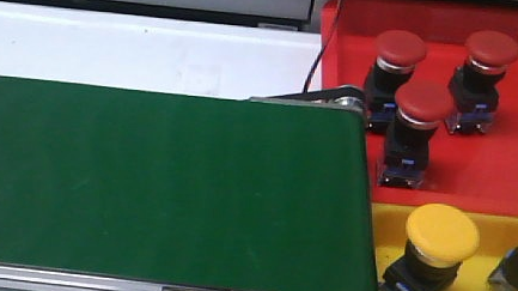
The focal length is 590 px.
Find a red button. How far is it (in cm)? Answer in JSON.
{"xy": [398, 47], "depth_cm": 42.5}
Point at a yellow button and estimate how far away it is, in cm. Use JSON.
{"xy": [438, 229], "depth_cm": 31.5}
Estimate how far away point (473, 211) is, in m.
0.39
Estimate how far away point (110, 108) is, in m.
0.38
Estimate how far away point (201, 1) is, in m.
0.57
